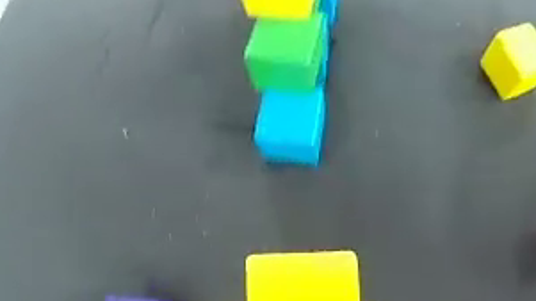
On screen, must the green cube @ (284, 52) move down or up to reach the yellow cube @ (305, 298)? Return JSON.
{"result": "down"}

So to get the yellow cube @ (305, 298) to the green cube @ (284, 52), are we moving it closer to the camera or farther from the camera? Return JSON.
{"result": "farther"}

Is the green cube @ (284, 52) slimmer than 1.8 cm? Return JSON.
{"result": false}

